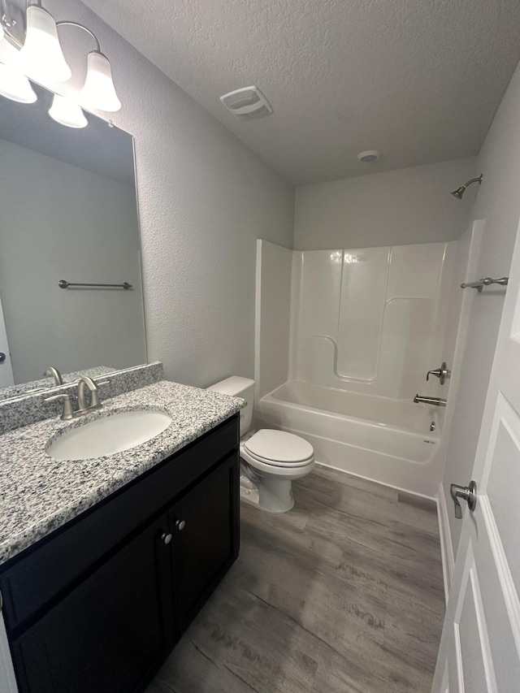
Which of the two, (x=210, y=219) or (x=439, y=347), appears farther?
(x=439, y=347)

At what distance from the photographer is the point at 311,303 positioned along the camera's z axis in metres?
2.94

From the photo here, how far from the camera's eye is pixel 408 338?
8.32 ft

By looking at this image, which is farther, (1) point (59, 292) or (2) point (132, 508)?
(1) point (59, 292)

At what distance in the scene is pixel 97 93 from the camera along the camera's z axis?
1.03 meters

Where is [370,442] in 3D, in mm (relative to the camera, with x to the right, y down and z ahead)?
(834, 721, 2111)

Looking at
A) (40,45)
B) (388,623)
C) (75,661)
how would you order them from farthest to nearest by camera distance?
(388,623) → (40,45) → (75,661)

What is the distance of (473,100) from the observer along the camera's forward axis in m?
1.49

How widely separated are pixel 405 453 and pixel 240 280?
174 centimetres

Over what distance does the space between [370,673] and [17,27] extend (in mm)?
2497

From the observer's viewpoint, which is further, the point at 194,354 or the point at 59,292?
the point at 194,354

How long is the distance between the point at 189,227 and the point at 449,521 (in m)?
2.22

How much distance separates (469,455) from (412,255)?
175cm

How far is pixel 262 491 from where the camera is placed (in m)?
1.83

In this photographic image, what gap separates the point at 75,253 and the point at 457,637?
1.75 metres

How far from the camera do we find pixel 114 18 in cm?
111

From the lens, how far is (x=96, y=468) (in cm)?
78

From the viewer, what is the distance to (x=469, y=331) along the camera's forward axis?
1.65m

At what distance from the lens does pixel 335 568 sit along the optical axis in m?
1.45

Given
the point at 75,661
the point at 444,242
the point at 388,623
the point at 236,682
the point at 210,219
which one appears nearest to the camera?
the point at 75,661

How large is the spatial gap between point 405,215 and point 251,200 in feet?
4.46

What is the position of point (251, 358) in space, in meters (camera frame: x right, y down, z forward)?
(-0.07, 0.11, 2.42)

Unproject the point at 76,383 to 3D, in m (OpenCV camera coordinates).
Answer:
(-0.75, 0.15, 1.15)
